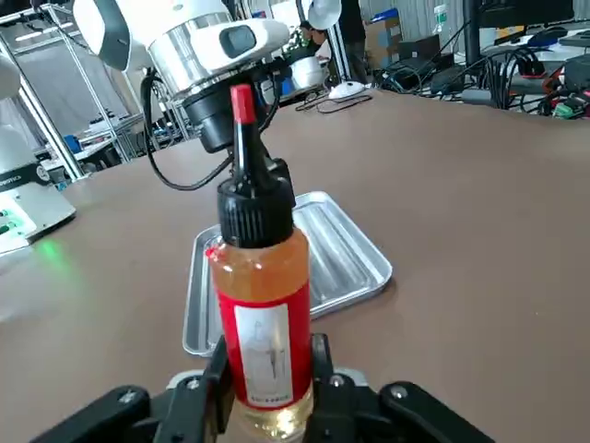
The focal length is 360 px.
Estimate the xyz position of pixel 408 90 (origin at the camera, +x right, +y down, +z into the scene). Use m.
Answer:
(0.338, -0.396, 1.066)

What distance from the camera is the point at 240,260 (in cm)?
10.4

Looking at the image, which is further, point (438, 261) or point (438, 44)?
point (438, 44)

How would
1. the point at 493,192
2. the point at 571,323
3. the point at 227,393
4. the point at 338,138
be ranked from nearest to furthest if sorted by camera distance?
the point at 227,393 < the point at 571,323 < the point at 493,192 < the point at 338,138

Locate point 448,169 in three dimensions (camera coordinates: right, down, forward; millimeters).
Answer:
(214, -76, 501)

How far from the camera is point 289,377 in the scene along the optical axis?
0.397 feet

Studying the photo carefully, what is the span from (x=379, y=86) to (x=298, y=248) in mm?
1257

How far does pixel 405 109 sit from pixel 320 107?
0.41 metres

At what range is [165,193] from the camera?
82.2cm

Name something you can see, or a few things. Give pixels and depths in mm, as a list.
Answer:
- oil bottle (263, 305): 107 mm
- tray (343, 263): 363 mm

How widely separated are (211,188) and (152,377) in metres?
0.49

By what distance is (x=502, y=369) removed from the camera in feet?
0.73

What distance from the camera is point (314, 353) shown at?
5.11 inches

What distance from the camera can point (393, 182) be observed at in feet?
1.69

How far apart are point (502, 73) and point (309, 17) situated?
0.69 metres

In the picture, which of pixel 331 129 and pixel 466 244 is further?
pixel 331 129

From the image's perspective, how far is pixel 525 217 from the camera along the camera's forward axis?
35.3 cm

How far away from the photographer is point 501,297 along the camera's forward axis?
0.27 meters
